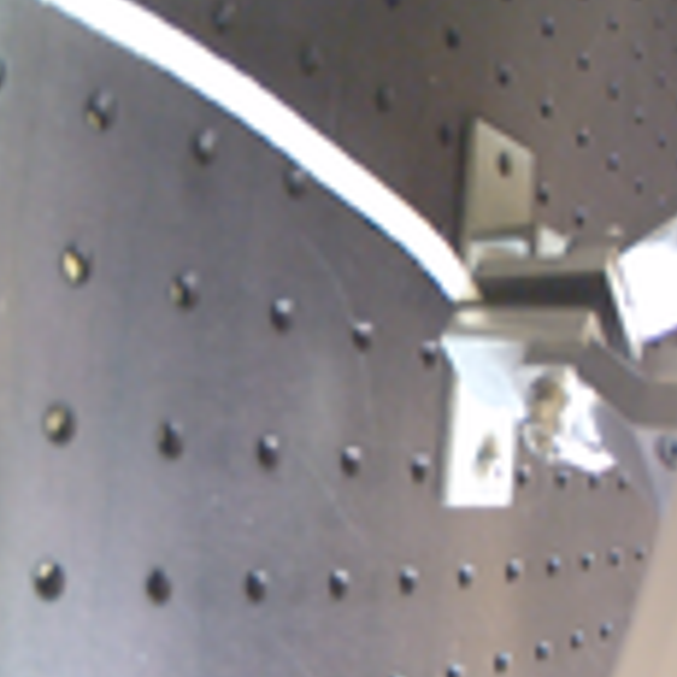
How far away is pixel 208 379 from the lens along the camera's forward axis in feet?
0.44

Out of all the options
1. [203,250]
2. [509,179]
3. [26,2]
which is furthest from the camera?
[509,179]

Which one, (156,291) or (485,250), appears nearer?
(156,291)

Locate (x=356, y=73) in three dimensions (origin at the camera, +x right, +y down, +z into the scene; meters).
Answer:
(0.005, -0.052, 0.157)

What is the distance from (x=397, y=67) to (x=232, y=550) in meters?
0.11

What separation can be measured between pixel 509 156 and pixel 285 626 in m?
0.12

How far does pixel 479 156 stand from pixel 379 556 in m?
0.09

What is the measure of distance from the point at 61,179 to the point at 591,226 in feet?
0.62

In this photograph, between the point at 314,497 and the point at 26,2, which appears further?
the point at 314,497

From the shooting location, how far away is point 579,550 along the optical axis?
222mm

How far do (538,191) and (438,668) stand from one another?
0.12 metres

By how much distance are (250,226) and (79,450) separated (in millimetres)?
53

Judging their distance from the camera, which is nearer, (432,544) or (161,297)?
(161,297)

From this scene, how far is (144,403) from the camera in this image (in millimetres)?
125

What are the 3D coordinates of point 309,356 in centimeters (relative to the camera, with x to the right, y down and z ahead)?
(-0.7, 0.3, 15.0)

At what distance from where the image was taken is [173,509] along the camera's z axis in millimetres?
129

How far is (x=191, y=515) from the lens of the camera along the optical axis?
132mm

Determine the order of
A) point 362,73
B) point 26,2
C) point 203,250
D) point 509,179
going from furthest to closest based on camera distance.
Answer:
point 509,179
point 362,73
point 203,250
point 26,2

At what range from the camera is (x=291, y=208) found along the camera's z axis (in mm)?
146

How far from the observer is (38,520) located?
0.11 meters

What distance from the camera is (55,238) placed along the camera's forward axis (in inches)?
4.49

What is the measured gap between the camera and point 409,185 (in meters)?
0.17

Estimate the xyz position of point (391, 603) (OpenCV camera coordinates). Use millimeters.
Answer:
(15, 55, 166)
